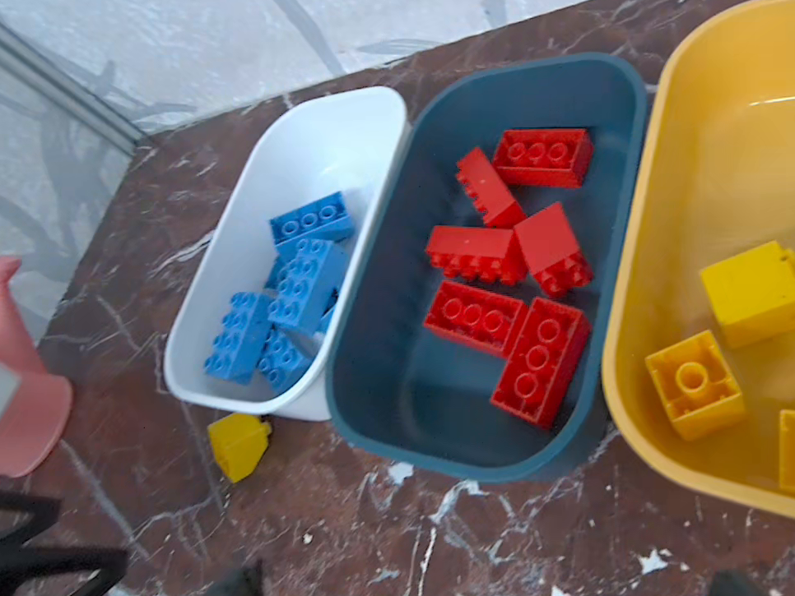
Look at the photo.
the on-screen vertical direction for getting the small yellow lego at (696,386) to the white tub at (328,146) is up
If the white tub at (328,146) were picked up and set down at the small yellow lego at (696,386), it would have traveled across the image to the right.
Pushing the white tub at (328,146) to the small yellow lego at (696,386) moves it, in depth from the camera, closer
